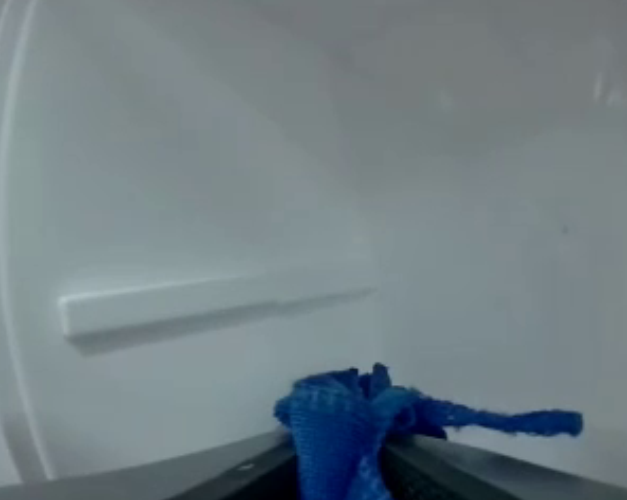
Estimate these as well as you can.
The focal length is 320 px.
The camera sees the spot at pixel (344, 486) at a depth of 7.8 centimetres.
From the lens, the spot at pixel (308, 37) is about 16.7 centimetres away.
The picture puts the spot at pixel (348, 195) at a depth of 17.3 centimetres.
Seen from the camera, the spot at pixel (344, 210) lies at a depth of 16.9 centimetres.
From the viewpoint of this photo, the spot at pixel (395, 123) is 15.9 centimetres away.
